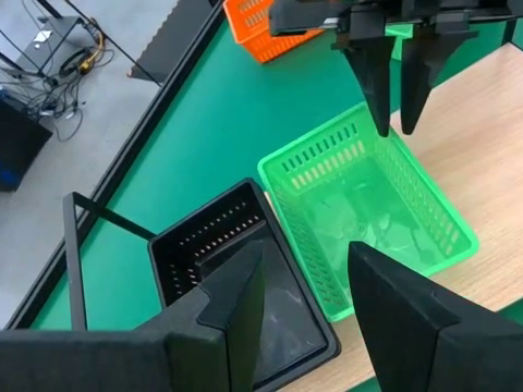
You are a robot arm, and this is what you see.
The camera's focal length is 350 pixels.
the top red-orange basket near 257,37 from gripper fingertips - 43.8 cm.
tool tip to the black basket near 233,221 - 22.5 cm.
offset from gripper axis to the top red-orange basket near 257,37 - Left 3.4 cm and up 9.9 cm.
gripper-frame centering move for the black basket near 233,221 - Left 4.9 cm and down 7.6 cm.
